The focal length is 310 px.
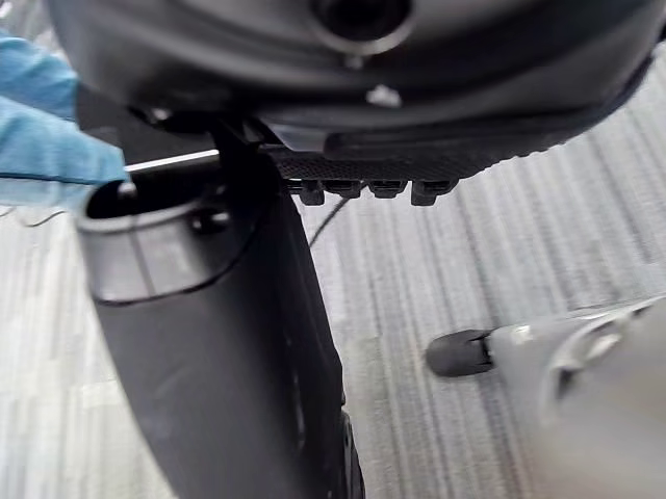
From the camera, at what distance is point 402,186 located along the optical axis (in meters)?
0.101

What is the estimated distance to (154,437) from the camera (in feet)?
0.167

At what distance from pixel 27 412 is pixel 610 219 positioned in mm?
1511

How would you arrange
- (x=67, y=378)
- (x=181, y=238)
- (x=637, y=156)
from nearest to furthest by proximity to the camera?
1. (x=181, y=238)
2. (x=637, y=156)
3. (x=67, y=378)

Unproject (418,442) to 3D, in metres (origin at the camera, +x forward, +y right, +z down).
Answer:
(0.550, 0.140, 0.325)

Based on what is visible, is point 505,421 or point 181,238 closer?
point 181,238

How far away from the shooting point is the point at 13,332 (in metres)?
1.016

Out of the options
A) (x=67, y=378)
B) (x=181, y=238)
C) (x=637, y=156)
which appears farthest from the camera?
(x=67, y=378)

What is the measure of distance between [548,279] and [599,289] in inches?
2.73

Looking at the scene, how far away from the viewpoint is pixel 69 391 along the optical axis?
83.6cm

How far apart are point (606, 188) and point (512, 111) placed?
2.044 ft

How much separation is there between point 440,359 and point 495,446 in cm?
15.2

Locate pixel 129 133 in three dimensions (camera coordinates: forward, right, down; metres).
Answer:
(0.049, -0.033, -0.019)

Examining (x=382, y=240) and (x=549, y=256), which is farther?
(x=382, y=240)

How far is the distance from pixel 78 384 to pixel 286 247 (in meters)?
1.075

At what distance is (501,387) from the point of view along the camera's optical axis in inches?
20.25

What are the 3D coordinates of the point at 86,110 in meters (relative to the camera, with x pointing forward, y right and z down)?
(0.049, -0.040, -0.023)

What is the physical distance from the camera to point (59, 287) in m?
0.943

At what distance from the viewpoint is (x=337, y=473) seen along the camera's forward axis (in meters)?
0.075

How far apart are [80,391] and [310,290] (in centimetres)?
105.8

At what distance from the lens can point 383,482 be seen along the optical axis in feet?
1.844

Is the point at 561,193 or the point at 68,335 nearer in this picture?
the point at 561,193

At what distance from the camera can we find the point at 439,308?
1.903 ft
